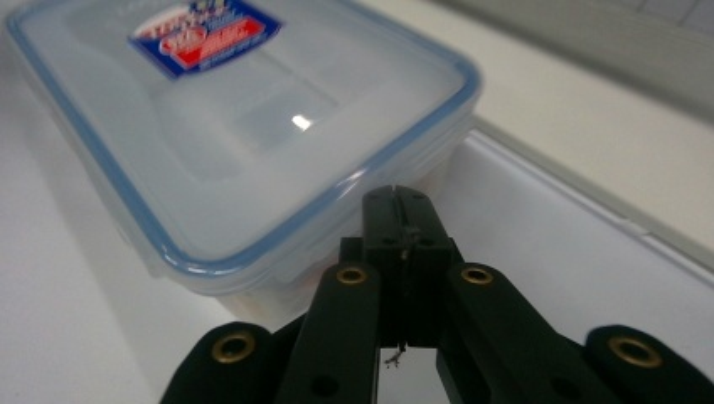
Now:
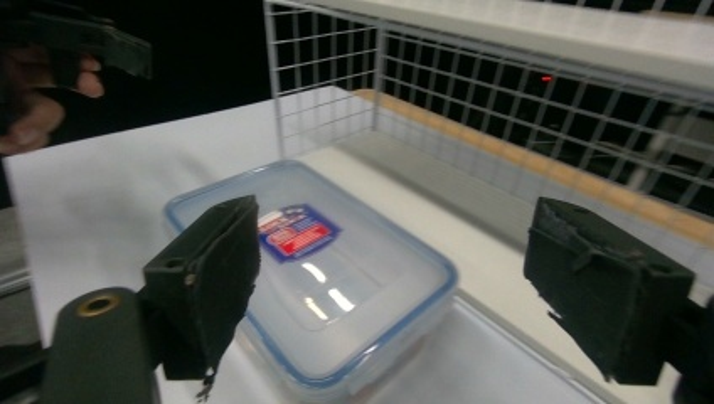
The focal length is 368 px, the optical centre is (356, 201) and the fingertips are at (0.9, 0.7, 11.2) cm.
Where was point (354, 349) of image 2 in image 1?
[285, 207]
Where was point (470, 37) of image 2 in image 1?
out of view
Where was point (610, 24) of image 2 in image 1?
out of view
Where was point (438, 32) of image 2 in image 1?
out of view
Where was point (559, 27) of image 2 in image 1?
out of view
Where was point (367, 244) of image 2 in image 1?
[324, 42]
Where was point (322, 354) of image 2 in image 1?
[229, 218]
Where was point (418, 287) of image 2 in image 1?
[407, 101]
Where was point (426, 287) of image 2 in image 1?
[422, 100]
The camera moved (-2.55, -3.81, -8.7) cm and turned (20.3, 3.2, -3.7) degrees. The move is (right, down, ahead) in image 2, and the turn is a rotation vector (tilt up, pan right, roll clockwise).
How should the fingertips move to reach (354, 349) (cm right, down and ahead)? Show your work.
In image 1: (285, 207)
Lens distortion: small
Corrected for the turn = (285, 207) rotated by (-20.3, -3.2, 3.7) degrees = (253, 339)
Disparity in x = 253 - 354 = -101 px
Pixels from centre = 253 - 356 = -103 px
Depth = (focal length * move right - pixels from centre * move ahead) / disparity = (368 * (-2.55) - (-103) * (-8.7)) / (-101) = (-938.4 - 896.1) / (-101) = -1834.5 / (-101) = 18.2 cm
Right of the camera = (x - centre x) * depth / focal length = (354 - 356) * 18.2 / 368 = -0.1 cm
Down from the camera = (y - centre y) * depth / focal length = (349 - 201) * 18.2 / 368 = 7.3 cm
From the fingertips = (right, down, depth) - fingertips = (-0.1, 7.3, 18.2) - (0.9, 0.7, 11.2) = (-1.0, 6.6, 7.0) cm
Between the fingers? no
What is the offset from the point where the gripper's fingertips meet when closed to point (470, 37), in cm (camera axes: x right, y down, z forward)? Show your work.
In image 1: out of view, so can't triangulate
Depth by eye: about 22.1 cm
Right of the camera = (x - centre x) * depth / focal length = (470 - 356) * 22.1 / 368 = 6.8 cm
Down from the camera = (y - centre y) * depth / focal length = (37 - 201) * 22.1 / 368 = -9.8 cm
From the fingertips = (right, down, depth) - fingertips = (6.8, -9.8, 22.1) - (0.9, 0.7, 11.2) = (5.9, -10.5, 10.9) cm
Between the fingers? no
